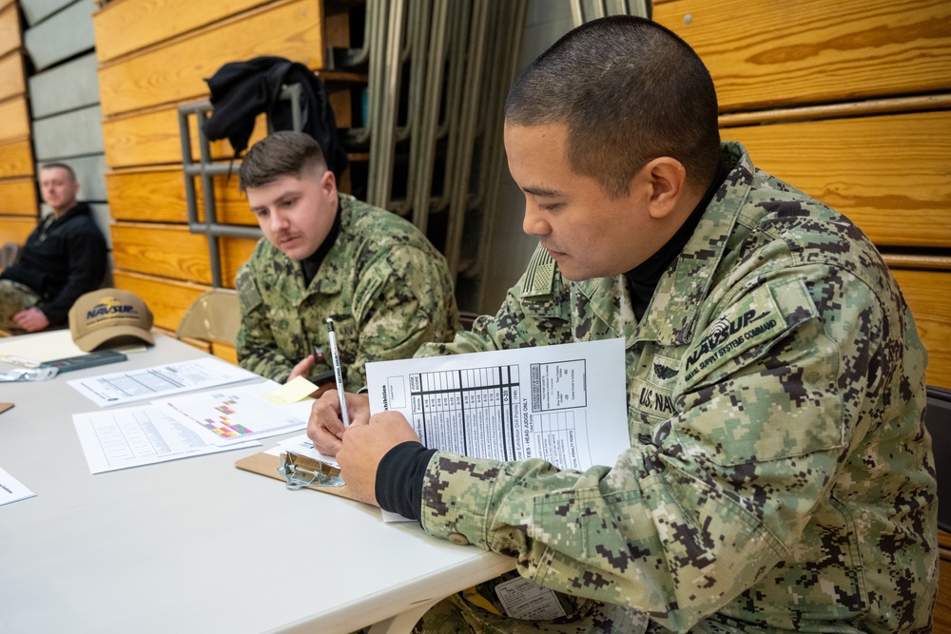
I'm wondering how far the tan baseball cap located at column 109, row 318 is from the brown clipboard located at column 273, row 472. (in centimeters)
Roughly 82.3 cm.
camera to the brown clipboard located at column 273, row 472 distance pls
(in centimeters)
I'd estimate 98.9 cm.
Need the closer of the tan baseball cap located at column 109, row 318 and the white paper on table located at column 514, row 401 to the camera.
The closer one is the white paper on table.
